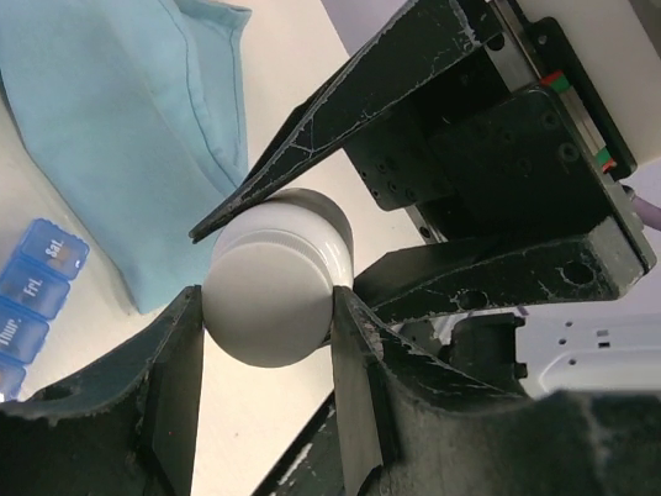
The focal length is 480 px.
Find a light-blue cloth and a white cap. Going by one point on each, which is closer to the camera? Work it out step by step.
Light-blue cloth: pixel (117, 64), depth ≈ 32.7 cm
White cap: pixel (283, 258), depth ≈ 13.2 cm
Depths: 13.2 < 32.7
Closer to the camera: white cap
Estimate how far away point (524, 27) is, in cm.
13.1
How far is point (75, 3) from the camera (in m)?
0.298
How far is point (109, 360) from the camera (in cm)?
8.9
